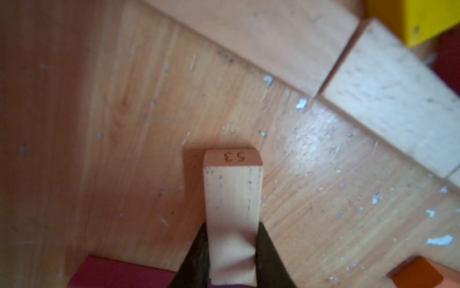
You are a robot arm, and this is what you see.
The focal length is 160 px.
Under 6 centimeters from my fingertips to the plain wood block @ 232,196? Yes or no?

yes

